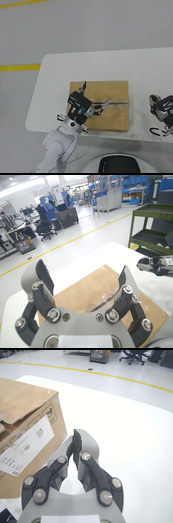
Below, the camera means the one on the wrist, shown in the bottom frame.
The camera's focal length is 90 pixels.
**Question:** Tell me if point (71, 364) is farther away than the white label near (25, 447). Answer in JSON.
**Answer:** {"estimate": true}

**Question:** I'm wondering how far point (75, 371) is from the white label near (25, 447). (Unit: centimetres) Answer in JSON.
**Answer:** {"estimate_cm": 242.9}

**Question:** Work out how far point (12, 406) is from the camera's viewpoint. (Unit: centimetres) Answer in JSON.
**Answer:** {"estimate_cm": 15.1}

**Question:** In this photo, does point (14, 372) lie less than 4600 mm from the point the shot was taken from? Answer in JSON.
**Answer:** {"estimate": true}

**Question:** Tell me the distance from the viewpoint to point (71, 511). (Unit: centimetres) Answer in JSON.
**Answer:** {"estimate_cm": 5.0}

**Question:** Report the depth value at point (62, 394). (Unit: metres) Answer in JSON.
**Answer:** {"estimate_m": 0.463}

